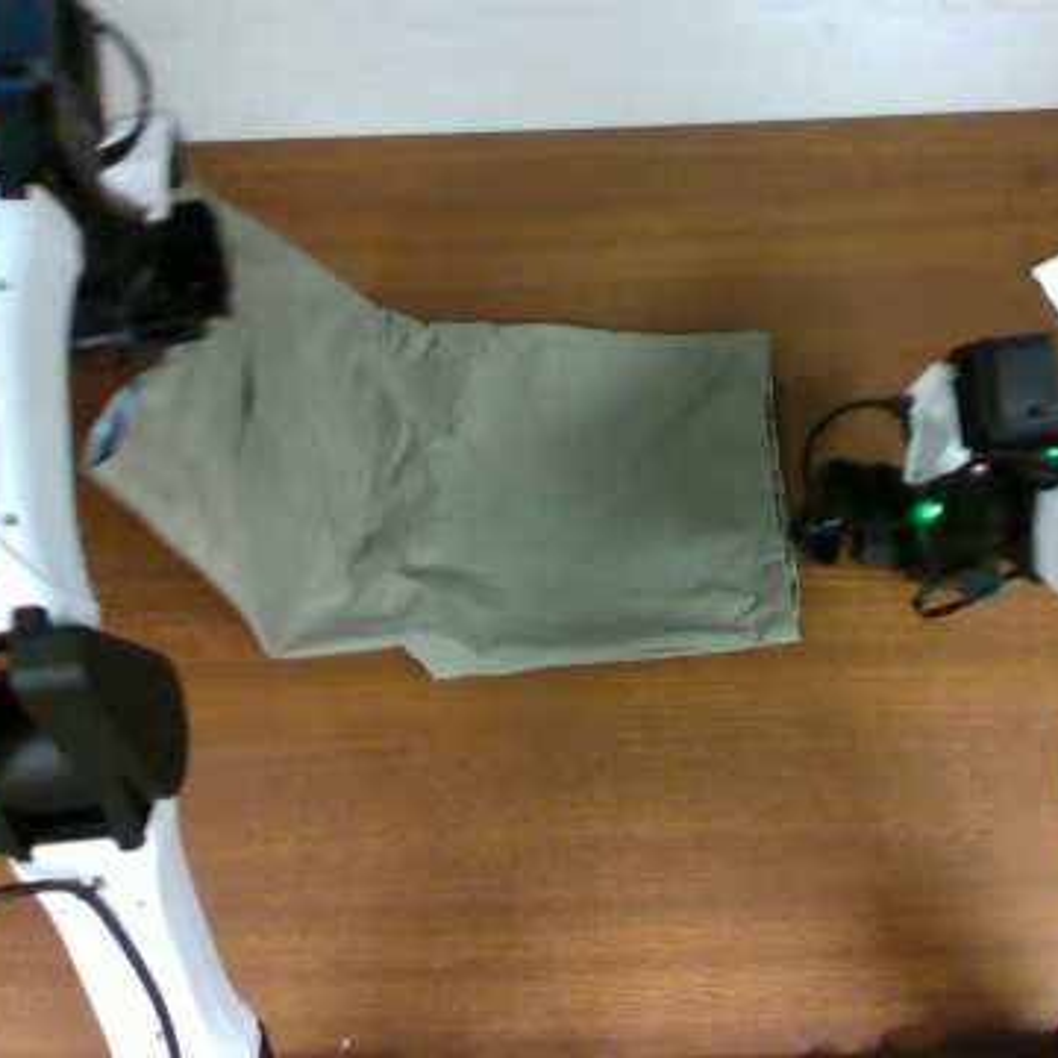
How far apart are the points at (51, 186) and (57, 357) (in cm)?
6.9
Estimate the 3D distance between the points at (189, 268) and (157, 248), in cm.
2.3
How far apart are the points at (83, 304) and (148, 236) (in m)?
0.047
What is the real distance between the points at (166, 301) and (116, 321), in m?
0.028
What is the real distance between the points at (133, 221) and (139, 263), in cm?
2.0
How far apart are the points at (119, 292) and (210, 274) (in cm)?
5.2
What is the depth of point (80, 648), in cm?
48.4
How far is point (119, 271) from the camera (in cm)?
66.0
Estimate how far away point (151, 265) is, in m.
0.684
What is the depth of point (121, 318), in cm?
69.9
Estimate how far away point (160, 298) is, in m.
0.703
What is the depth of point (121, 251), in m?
0.657
